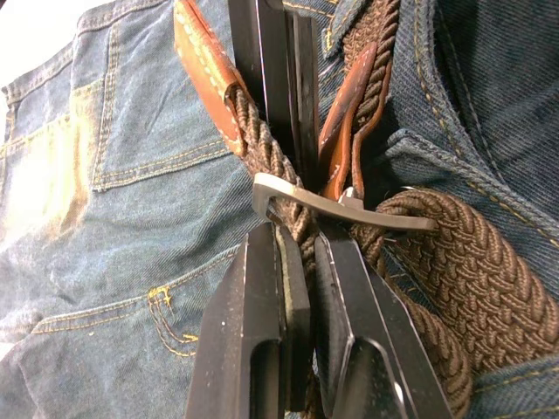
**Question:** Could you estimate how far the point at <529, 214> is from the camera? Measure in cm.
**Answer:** That's 9.3 centimeters.

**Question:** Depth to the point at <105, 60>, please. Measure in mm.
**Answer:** Close to 272 millimeters.

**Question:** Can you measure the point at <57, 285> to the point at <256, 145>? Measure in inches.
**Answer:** I get 9.4 inches.

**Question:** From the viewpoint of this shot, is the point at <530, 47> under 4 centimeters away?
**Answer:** Nope.

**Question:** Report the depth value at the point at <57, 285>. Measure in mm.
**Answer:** Somewhere near 249 millimeters.

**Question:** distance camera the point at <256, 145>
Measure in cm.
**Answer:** It's roughly 8.3 centimeters from the lens.

